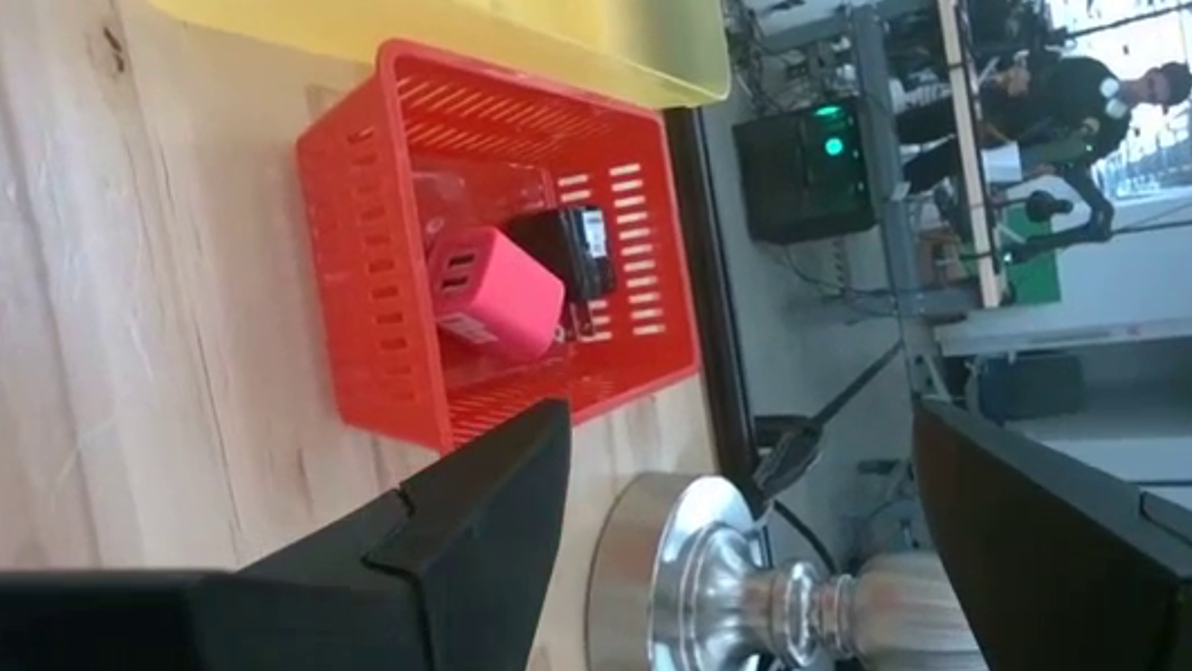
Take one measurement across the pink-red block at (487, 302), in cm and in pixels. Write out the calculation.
Physical size ~ 3.9 cm
Opposite edges: (464, 345), (520, 245)
Size in the image = sqrt((520 - 464)**2 + (345 - 245)**2) = 115 px
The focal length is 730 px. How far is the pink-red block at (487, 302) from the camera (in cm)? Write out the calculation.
Depth = focal length * physical size / size in the image = 730 * 3.9 / 115 = 24.8 cm
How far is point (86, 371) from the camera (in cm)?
16.6
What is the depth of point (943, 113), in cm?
270.0
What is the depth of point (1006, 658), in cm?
8.2
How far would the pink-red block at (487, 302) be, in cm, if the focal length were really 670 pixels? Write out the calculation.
Depth = focal length * physical size / size in the image = 670 * 3.9 / 115 = 22.7 cm
